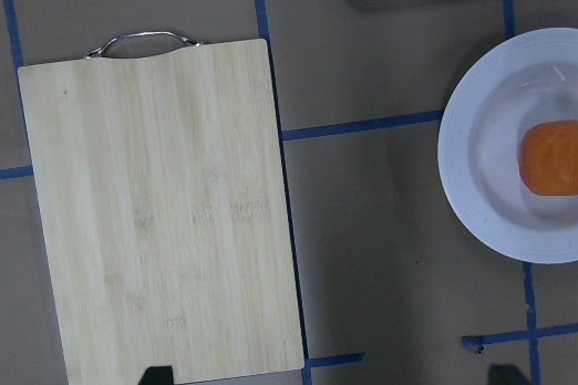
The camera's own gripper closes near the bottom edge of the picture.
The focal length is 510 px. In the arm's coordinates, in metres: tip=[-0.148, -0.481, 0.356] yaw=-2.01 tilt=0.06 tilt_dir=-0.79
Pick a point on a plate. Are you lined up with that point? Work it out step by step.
Plate: pixel (545, 75)
Spot straight below the gripper: (294, 229)
Offset right in the image ≈ 0.243 m
Offset up in the image ≈ 0.146 m
Image right, in the arm's axes = (cos(yaw), sin(yaw)) = (cos(-2.01), sin(-2.01)) = (-0.425, -0.905)
Image up, in the arm's axes = (-sin(yaw), cos(yaw)) = (0.905, -0.425)
Move = offset right × image right + offset up × image up = 0.243 × (-0.425, -0.905) + 0.146 × (0.905, -0.425) = (0.029, -0.282) m
New position = tip + move = (-0.148, -0.481) + (0.029, -0.282) = (-0.119, -0.763) m
Distance to move = √(0.029² + (-0.282)²) = 0.283 m
Lined up (within 0.02 m)? 0.283 ≥ 0.02, so no
